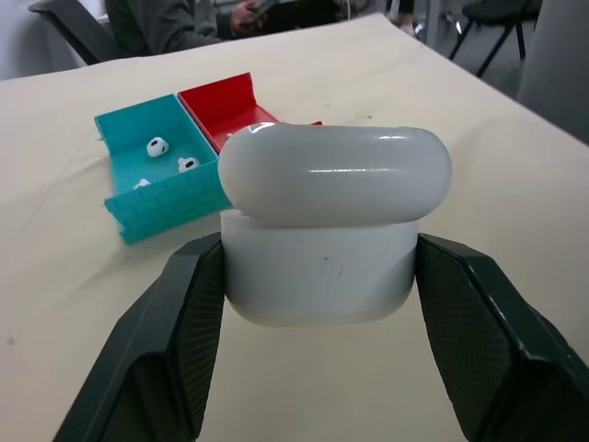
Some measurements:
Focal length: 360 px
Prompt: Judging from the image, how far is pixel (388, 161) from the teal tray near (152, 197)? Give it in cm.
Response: 17.4 centimeters

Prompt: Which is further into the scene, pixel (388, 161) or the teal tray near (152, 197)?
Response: the teal tray near (152, 197)

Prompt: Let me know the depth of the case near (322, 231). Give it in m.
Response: 0.087 meters

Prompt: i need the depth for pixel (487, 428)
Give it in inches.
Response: 2.6 inches

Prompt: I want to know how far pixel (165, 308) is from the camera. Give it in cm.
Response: 6.6 centimeters

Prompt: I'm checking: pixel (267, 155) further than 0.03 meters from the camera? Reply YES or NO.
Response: YES

